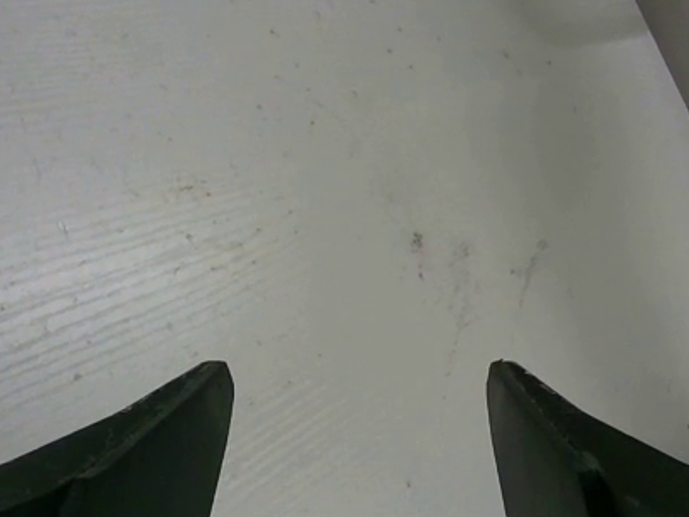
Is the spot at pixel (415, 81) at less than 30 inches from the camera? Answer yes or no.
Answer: Yes
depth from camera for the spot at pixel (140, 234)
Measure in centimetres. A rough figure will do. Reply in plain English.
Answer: The range from the camera to the spot at pixel (140, 234) is 25 centimetres.
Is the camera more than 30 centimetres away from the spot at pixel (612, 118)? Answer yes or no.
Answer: Yes
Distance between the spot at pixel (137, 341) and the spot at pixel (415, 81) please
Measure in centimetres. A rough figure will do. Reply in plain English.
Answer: As the crow flies, the spot at pixel (137, 341) to the spot at pixel (415, 81) is 21 centimetres.
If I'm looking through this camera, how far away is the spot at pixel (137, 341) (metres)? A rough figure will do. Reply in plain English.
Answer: The camera is separated from the spot at pixel (137, 341) by 0.23 metres.
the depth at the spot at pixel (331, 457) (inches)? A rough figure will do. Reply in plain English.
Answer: In this image, the depth of the spot at pixel (331, 457) is roughly 10 inches.
